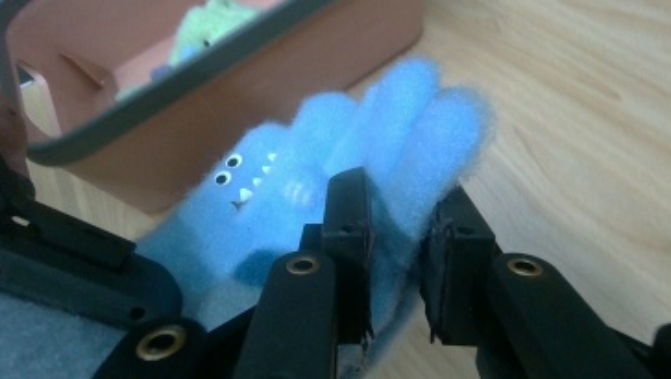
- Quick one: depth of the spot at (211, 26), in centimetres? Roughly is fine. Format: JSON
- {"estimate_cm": 27}
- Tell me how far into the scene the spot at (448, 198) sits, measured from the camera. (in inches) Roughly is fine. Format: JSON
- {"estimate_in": 3}
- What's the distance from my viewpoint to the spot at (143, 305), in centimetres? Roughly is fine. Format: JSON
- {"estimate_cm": 8}
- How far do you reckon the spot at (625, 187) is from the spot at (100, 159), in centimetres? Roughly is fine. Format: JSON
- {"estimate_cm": 27}
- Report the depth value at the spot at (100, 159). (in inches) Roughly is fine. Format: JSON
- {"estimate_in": 8}
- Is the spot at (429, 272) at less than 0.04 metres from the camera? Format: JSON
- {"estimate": false}
